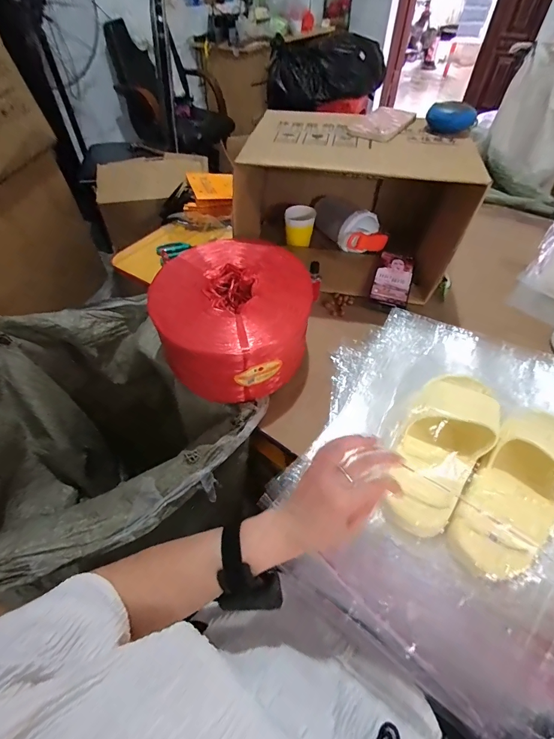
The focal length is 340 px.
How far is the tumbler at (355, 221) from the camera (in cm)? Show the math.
Opposite edges: (312, 206), (388, 238)
Physical size across the line of sight: about 19.4 cm
Size in pixels = sqrt((388 - 312)^2 + (238 - 206)^2) = 82 px
Depth = focal length * physical size / size in pixels = 340 * 19.4 / 82 = 80.4 cm
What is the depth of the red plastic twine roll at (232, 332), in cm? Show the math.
Opposite edges: (146, 296), (317, 296)
Physical size across the line of sight: about 29.4 cm
Size in pixels = 317 - 146 = 171 px
Depth = focal length * physical size / size in pixels = 340 * 29.4 / 171 = 58.5 cm
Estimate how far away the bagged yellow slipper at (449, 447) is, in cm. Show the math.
Opposite edges: (477, 381), (396, 522)
Physical size across the line of sight: about 21.1 cm
Size in pixels = sqrt((477 - 396)^2 + (522 - 381)^2) = 163 px
Depth = focal length * physical size / size in pixels = 340 * 21.1 / 163 = 44.0 cm
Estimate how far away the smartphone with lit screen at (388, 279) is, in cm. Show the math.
Opposite edges: (401, 255), (387, 305)
Physical size across the line of sight: about 10.9 cm
Size in pixels = sqrt((401 - 387)^2 + (305 - 255)^2) = 52 px
Depth = focal length * physical size / size in pixels = 340 * 10.9 / 52 = 71.3 cm
